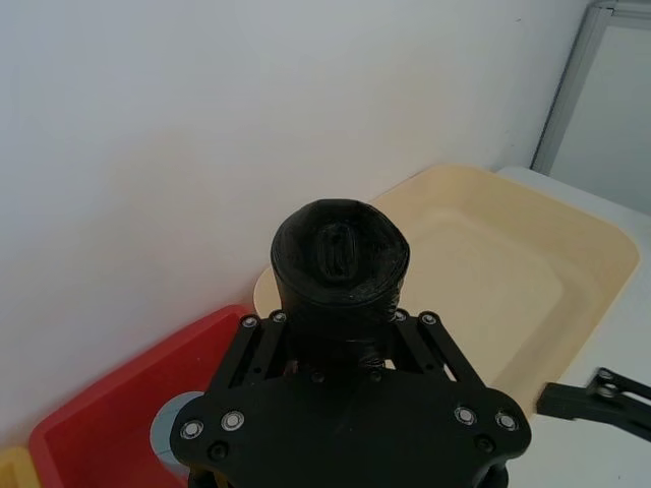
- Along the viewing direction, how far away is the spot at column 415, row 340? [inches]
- Estimated at 5.6 inches.
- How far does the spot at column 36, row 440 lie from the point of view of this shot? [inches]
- Estimated at 11.0 inches.
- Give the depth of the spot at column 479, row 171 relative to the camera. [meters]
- 0.513 meters, roughly.
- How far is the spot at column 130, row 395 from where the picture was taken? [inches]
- The depth is 12.8 inches.
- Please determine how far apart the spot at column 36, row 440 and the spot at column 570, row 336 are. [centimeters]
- I'd say 47.2 centimeters.
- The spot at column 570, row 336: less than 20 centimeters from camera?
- nope
